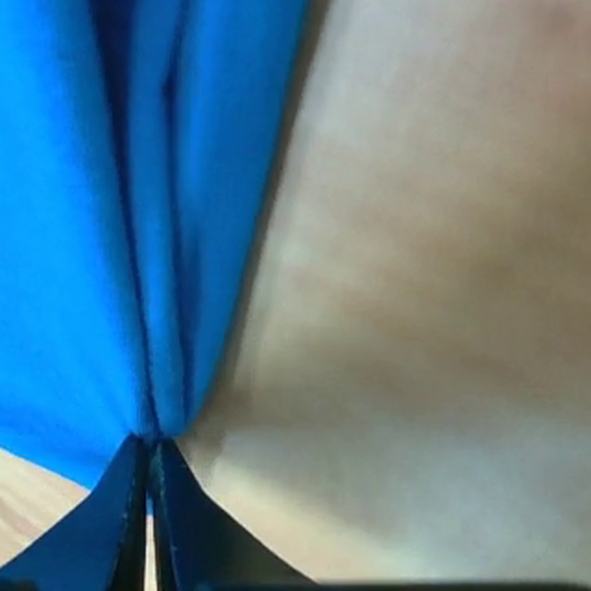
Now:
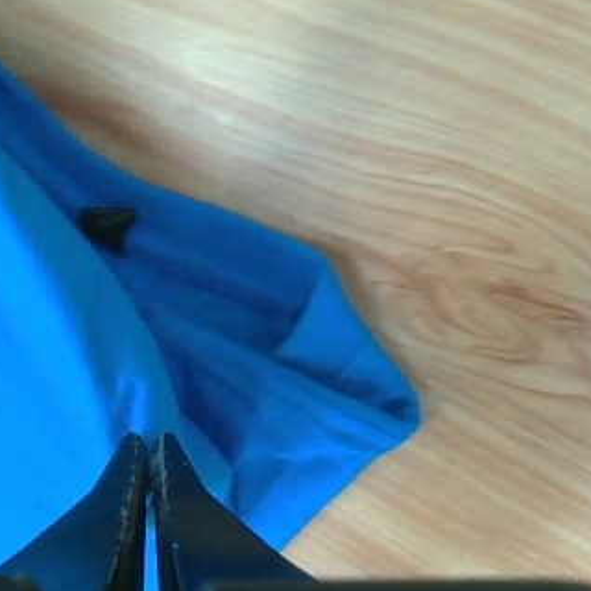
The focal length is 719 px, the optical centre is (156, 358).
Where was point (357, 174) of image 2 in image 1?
out of view
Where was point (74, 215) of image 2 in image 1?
out of view
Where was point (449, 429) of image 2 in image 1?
out of view
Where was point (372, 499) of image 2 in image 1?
out of view
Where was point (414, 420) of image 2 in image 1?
out of view
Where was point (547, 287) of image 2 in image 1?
out of view
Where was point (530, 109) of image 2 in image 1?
out of view
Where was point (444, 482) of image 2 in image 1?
out of view
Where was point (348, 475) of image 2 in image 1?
out of view
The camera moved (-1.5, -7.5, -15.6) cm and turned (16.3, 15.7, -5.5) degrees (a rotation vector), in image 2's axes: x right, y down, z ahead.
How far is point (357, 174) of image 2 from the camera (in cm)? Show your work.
Match in image 1: out of view, so can't triangulate
Depth ≈ 19.3 cm
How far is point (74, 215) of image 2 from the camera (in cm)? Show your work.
Match in image 1: out of view, so can't triangulate
Depth ≈ 22.5 cm
